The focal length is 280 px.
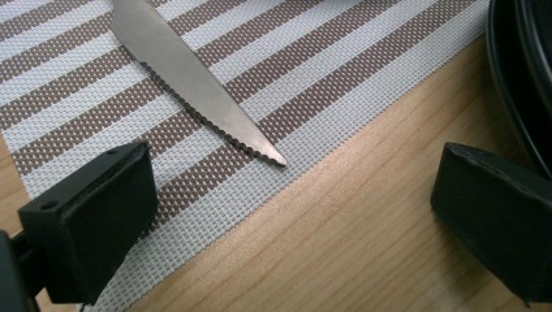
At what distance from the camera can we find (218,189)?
9.7cm

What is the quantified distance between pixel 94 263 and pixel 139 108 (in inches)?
2.60

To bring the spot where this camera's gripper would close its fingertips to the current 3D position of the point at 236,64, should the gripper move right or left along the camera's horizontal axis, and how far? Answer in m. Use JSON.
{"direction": "left", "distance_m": 0.026}

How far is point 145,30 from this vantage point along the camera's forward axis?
0.406 feet

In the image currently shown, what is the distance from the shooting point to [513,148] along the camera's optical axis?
0.104 metres

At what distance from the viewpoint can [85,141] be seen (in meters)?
0.104

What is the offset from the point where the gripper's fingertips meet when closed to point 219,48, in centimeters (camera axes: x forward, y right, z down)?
(1.0, -3.4, -4.8)

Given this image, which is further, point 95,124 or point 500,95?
point 95,124

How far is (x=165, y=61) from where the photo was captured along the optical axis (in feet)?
0.380

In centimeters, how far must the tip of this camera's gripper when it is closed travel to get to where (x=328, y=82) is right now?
3.4

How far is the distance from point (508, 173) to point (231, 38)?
0.110 m

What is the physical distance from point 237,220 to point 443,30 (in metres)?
0.123

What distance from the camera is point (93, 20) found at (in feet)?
0.420

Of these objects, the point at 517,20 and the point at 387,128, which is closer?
the point at 517,20

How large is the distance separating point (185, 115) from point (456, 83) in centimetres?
11.0

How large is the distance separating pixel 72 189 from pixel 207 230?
42mm

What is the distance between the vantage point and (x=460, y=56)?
12.1 centimetres

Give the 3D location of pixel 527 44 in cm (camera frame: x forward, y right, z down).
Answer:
(7.5, 6.7, -3.0)

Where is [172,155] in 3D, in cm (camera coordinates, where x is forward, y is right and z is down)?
(10.2, -3.7, 0.0)

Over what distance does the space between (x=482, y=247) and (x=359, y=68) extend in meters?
0.079

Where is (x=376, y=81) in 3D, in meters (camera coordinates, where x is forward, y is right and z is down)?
(0.116, 0.041, -0.031)

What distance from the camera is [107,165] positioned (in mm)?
69

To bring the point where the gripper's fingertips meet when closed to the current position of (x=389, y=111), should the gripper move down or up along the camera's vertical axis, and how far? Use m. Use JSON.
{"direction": "up", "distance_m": 0.020}

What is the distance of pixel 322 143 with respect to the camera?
0.343 feet
